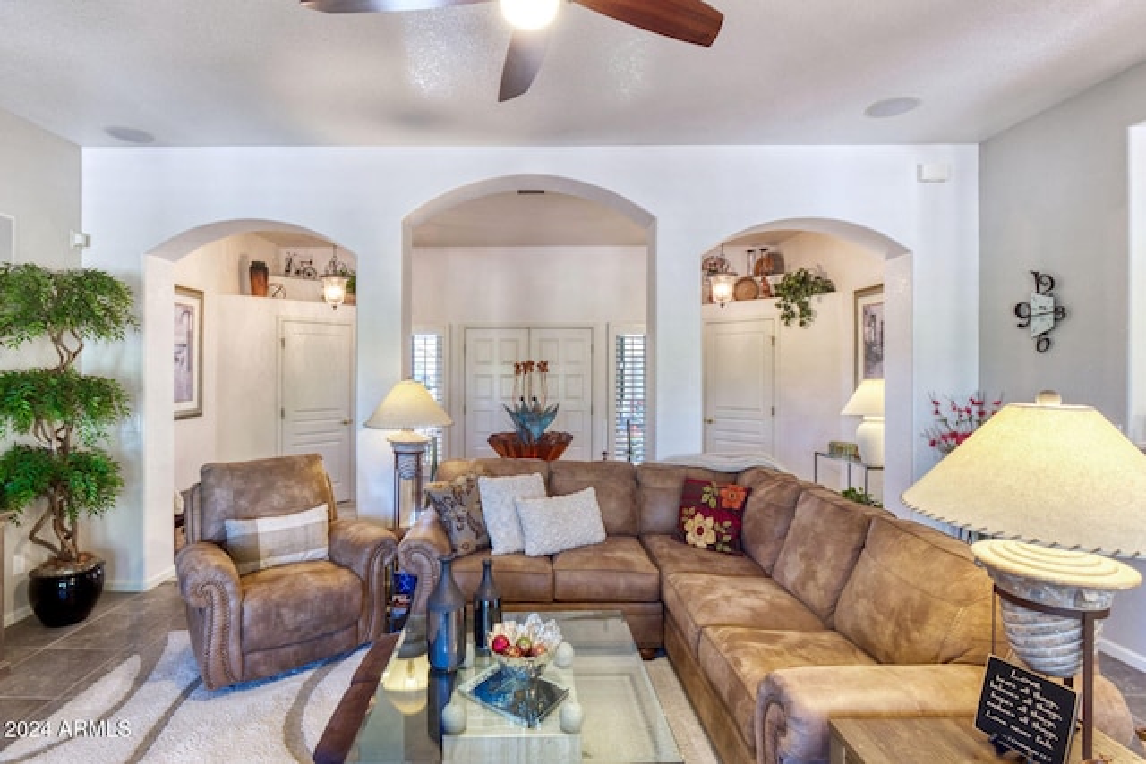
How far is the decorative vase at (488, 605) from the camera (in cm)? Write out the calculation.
Edges: (487, 557), (487, 651)
Actual span ≈ 33.9 cm
Apparent span = 651 − 557 = 94 px
Focal length ≈ 560 px
Distance = focal length × actual span / apparent span = 560 × 33.9 / 94 = 202.0 cm
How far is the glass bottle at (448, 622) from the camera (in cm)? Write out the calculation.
Edges: (446, 557), (445, 673)
Actual span ≈ 38.0 cm
Apparent span = √((446 − 445)² + (673 − 557)²) = 116 px
Distance = focal length × actual span / apparent span = 560 × 38.0 / 116 = 183.4 cm
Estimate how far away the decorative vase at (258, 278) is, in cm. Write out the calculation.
Edges: (258, 260), (258, 297)
Actual span ≈ 35.0 cm
Apparent span = 297 − 260 = 37 px
Distance = focal length × actual span / apparent span = 560 × 35.0 / 37 = 529.7 cm
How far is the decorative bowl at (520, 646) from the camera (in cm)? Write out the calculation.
Edges: (487, 642), (563, 642)
Actual span ≈ 23.6 cm
Apparent span = 563 − 487 = 76 px
Distance = focal length × actual span / apparent span = 560 × 23.6 / 76 = 173.9 cm
